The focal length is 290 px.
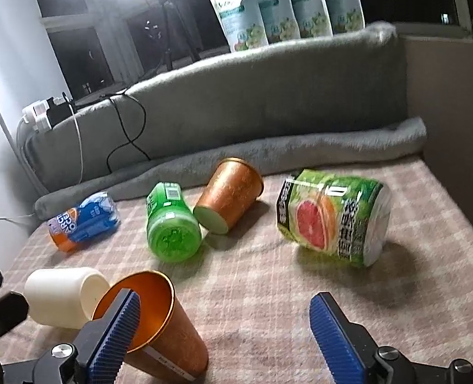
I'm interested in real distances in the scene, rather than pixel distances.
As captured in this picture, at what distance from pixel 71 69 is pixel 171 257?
3.132 feet

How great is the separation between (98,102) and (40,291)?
39.8 centimetres

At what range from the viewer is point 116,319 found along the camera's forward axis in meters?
0.086

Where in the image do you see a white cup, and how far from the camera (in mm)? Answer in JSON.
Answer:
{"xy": [61, 297], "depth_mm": 233}

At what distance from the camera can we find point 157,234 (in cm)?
30.8

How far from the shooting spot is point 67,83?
83.9cm

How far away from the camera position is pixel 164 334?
6.18 inches

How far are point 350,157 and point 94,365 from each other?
0.418 meters

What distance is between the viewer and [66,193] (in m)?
0.551

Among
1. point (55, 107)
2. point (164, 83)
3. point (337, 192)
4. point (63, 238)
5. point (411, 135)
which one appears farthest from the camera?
point (55, 107)

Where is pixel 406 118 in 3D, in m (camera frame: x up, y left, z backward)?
(0.133, -0.293, -0.419)

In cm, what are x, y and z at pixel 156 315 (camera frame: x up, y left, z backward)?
(-10.2, 6.6, -21.4)

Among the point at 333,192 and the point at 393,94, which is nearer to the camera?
the point at 333,192

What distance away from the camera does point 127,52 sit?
1112 mm

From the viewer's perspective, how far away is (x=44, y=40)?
0.666 meters

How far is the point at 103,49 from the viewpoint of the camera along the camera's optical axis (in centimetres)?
105.6

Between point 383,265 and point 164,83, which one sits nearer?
point 383,265

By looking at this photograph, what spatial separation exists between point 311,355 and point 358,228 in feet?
0.350
